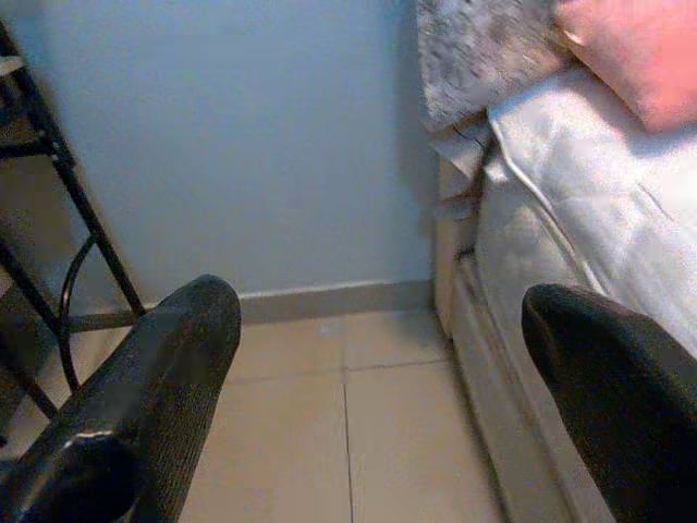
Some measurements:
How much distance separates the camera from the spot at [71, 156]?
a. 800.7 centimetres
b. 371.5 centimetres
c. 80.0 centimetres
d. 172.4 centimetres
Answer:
c.
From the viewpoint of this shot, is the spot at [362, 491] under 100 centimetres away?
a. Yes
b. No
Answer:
a.
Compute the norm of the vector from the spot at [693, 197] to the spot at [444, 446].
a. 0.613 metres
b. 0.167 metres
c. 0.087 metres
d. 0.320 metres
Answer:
a.
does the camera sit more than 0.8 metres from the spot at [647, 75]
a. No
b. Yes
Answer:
a.
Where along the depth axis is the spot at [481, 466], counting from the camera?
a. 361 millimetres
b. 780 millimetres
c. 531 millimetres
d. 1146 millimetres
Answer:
b.
